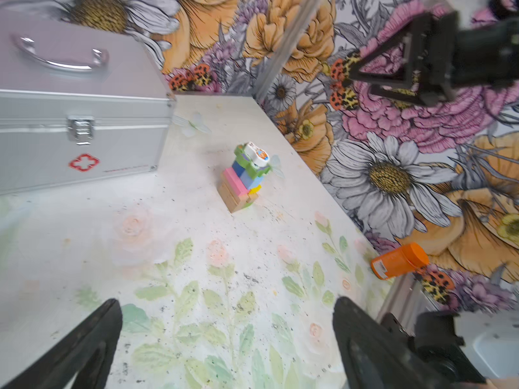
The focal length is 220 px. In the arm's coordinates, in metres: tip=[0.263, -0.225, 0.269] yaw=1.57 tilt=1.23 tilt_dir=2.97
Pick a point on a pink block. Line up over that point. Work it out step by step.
Pink block: at (233, 180)
Going straight down, the gripper lands at: (140, 368)
Error right in the image ≈ 0.103 m
Error up in the image ≈ 0.278 m
Image right, in the arm's axes = (cos(yaw), sin(yaw)) = (cos(1.57), sin(1.57)) = (0.001, 1.000)
Image up, in the arm's axes = (-sin(yaw), cos(yaw)) = (-1.000, 0.001)
Move = error right · image right + error up · image up = 0.103 · (0.001, 1.000) + 0.278 · (-1.000, 0.001) = (-0.278, 0.103) m
Target = tip + move = (0.263, -0.225) + (-0.278, 0.103) = (-0.015, -0.122) m
Distance to move = √((-0.278)² + 0.103²) = 0.296 m
Lined up to begin with (within 0.02 m)? 0.296 ≥ 0.02, so no
